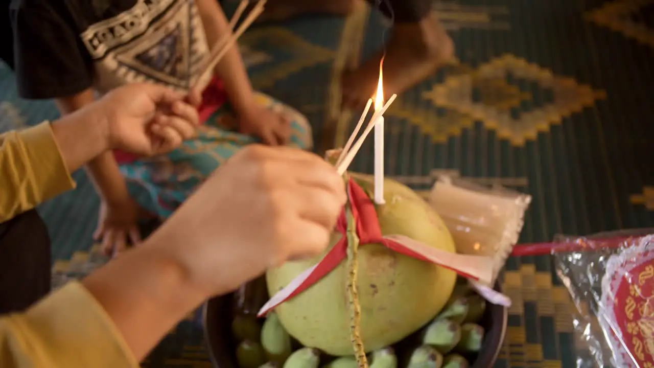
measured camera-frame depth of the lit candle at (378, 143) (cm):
74
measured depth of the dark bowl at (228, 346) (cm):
93
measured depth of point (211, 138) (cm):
131
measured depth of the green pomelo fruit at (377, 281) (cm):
85
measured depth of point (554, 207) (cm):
128
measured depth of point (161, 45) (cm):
127
